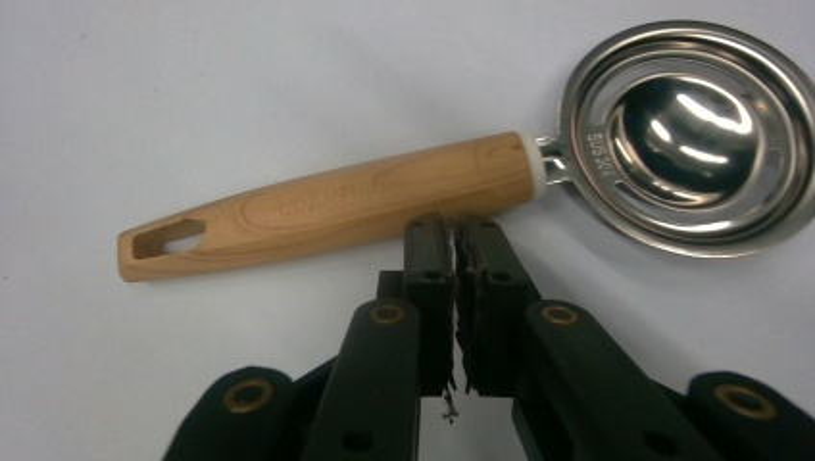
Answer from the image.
Teleop here, how wide is the wooden handle so I can set the jaws in cm? Round it.
2

How much does the wooden handle measure along its longest side in cm? Round it.
12

Could you tell me how far apart the wooden handle @ (337, 200) and the slotted steel spoon @ (687, 135) really are in cm? Round it.
10

